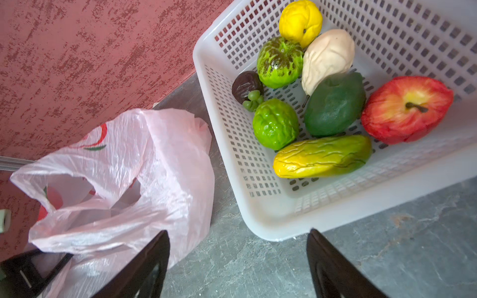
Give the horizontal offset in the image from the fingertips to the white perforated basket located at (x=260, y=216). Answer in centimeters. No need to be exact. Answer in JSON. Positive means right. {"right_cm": 3}
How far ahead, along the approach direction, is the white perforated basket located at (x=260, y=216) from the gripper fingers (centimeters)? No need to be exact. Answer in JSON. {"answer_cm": 7}
